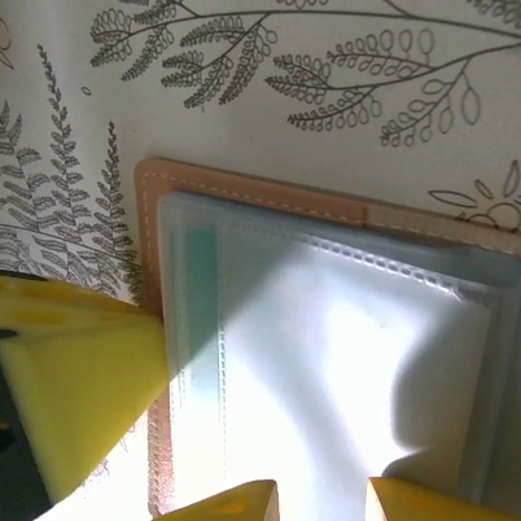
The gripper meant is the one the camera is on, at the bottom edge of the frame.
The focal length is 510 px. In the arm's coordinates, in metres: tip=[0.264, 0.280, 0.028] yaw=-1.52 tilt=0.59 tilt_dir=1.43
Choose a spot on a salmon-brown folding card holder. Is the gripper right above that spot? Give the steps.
Salmon-brown folding card holder: at (357, 340)
Spot straight below the gripper: (360, 465)
Gap right in the image: about -0.001 m
Gap up in the image: about 0.028 m
Image right, in the arm's axes = (cos(yaw), sin(yaw)) = (cos(-1.52), sin(-1.52)) = (0.051, -0.999)
Image up, in the arm's axes = (-sin(yaw), cos(yaw)) = (0.999, 0.051)
Move = gap right * image right + gap up * image up = -0.001 * (0.051, -0.999) + 0.028 * (0.999, 0.051) = (0.028, 0.002) m
Goal = tip + move = (0.264, 0.280) + (0.028, 0.002) = (0.292, 0.282) m
Length of the move = sqrt(0.028^2 + 0.002^2) = 0.028 m
Lined up (within 0.02 m)? 0.028 >= 0.02, so no
